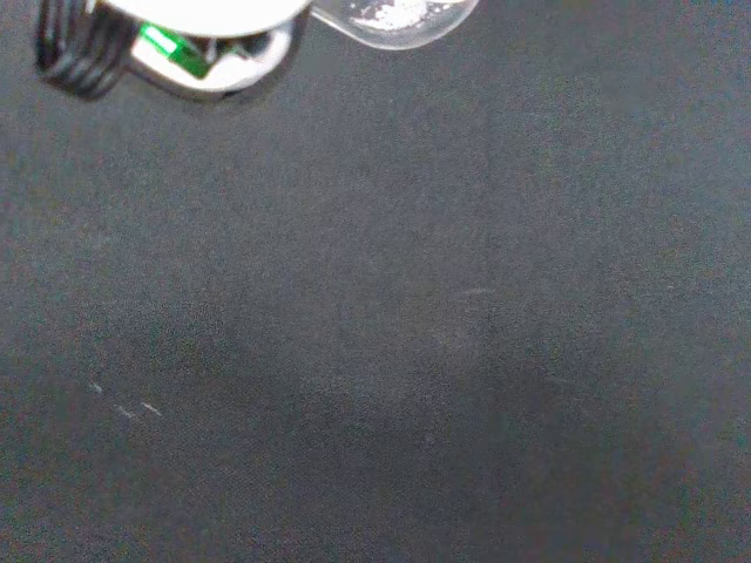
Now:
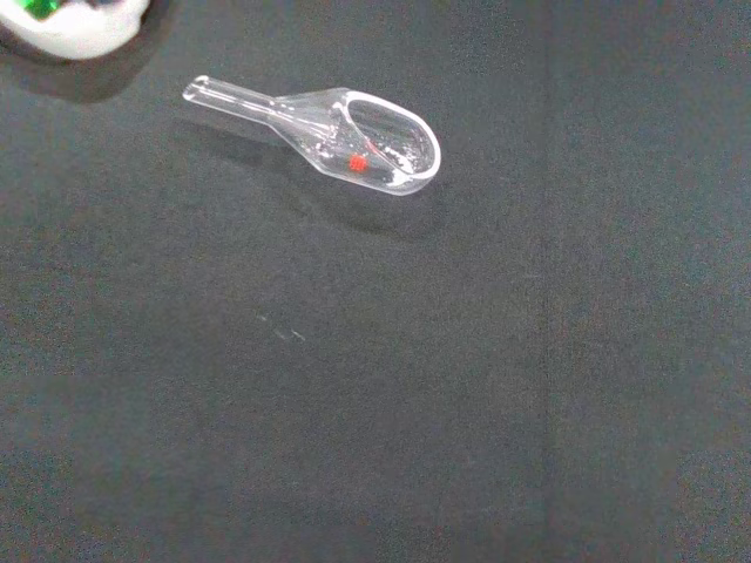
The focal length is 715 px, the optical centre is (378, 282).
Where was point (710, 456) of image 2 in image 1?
[702, 523]
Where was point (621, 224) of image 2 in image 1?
[588, 213]
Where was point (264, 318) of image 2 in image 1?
[100, 387]
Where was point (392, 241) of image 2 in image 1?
[287, 256]
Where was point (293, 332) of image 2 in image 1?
[145, 405]
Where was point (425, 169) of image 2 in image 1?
moved
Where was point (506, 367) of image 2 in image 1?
[443, 427]
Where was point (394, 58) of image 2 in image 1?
out of view
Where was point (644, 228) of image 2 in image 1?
[617, 216]
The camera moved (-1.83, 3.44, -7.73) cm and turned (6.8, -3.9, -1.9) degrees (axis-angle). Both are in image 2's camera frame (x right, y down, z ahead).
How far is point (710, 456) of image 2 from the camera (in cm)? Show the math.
Same point in image 1: (702, 523)
Lens distortion: small
Without the rotation = (702, 523) rotated by (-6.8, 3.9, 1.9) degrees = (771, 645)
Shift in y = 645 - 456 = 189 px
Pixels from centre = 645 - 282 = 363 px
Depth = (focal length * move down - pixels from centre * move ahead) / shift = (715 * 3.44 - 363 * (-7.73)) / 189 = (2459.6 - (-2805.99)) / 189 = 5265.59 / 189 = 27.9 cm
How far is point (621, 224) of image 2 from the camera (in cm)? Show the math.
Same point in image 1: (588, 213)
Lens distortion: small
Without the rotation = (588, 213) rotated by (-6.8, 3.9, 1.9) degrees = (642, 305)
Shift in y = 305 - 224 = 81 px
Pixels from centre = 305 - 282 = 23 px
Depth = (focal length * move down - pixels from centre * move ahead) / shift = (715 * 3.44 - 23 * (-7.73)) / 81 = (2459.6 - (-177.79)) / 81 = 2637.39 / 81 = 32.6 cm
